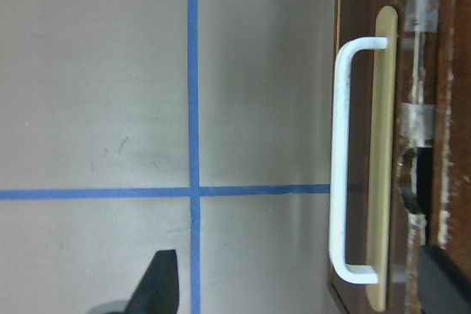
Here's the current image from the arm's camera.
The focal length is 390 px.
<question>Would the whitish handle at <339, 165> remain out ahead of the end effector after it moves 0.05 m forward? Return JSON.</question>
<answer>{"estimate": true}</answer>
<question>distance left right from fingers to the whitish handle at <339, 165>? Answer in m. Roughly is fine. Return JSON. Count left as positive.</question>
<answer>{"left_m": -0.04}</answer>
